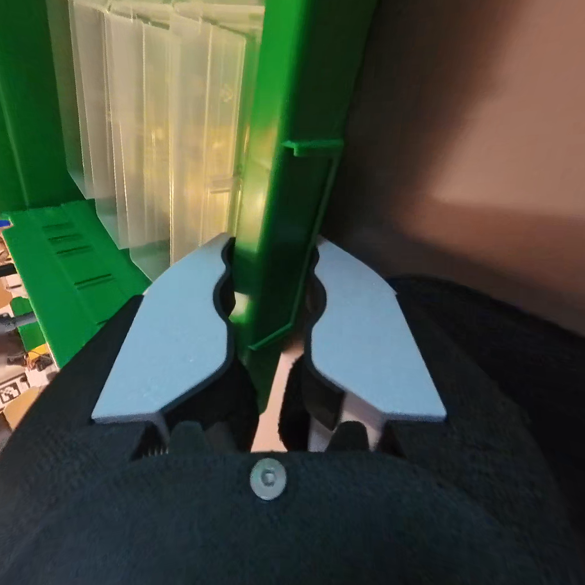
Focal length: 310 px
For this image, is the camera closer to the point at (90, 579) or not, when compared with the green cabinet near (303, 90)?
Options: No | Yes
Yes

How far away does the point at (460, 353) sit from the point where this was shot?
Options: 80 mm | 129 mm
80 mm

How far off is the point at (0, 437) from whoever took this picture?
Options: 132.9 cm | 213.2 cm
213.2 cm

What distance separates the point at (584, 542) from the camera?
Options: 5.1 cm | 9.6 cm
9.6 cm

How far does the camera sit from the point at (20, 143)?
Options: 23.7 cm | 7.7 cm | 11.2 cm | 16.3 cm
23.7 cm

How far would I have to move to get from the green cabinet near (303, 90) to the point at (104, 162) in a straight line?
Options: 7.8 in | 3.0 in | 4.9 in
7.8 in

